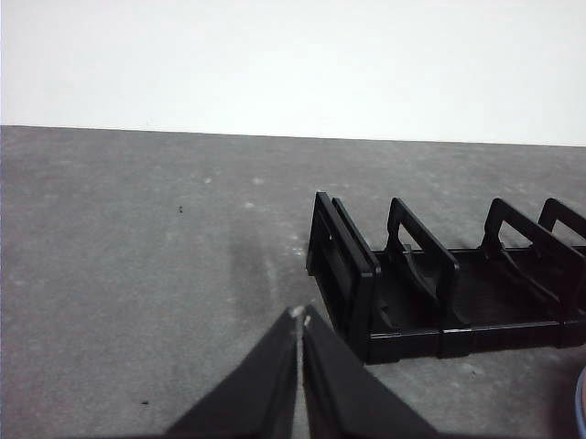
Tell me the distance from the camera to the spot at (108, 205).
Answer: About 0.456 metres.
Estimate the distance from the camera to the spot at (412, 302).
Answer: About 0.341 metres.
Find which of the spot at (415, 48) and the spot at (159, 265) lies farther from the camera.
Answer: The spot at (415, 48) lies farther out.
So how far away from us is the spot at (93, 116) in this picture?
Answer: It's 0.670 metres away.
